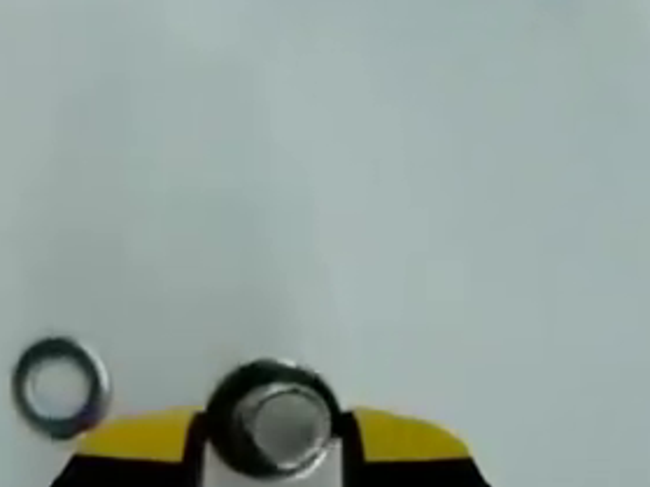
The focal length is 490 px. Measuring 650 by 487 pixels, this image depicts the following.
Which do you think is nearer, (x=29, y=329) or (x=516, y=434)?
(x=29, y=329)

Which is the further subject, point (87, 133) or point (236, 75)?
point (236, 75)

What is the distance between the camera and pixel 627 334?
0.668 ft

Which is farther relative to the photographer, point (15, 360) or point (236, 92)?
point (236, 92)

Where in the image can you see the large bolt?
(273, 420)

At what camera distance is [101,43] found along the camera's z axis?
198 mm

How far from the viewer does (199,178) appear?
185 millimetres

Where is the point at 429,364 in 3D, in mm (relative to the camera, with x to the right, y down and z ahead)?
(40, 45, 180)

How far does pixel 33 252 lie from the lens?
6.35 inches

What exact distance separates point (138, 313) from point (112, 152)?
0.218 ft

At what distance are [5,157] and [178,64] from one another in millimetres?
86

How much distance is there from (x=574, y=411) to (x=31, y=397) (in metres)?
0.21

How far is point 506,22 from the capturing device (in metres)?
0.26

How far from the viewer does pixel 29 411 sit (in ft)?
0.47

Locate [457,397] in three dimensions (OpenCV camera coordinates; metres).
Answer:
(0.051, 0.058, 0.178)

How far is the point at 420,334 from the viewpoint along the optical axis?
0.601ft

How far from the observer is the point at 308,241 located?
7.33 inches

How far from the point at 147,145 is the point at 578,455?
0.22 m
